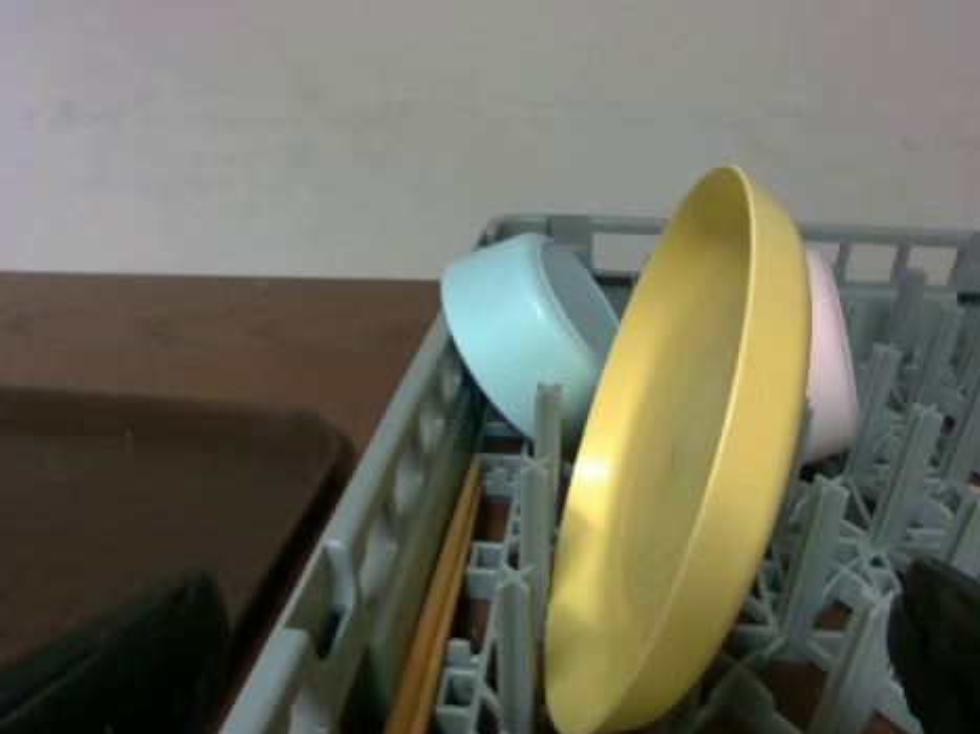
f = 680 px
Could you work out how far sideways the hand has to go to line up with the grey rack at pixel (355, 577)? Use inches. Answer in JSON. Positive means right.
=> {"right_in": -2.3}
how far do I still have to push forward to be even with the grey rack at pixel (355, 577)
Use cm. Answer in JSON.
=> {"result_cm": 9.1}
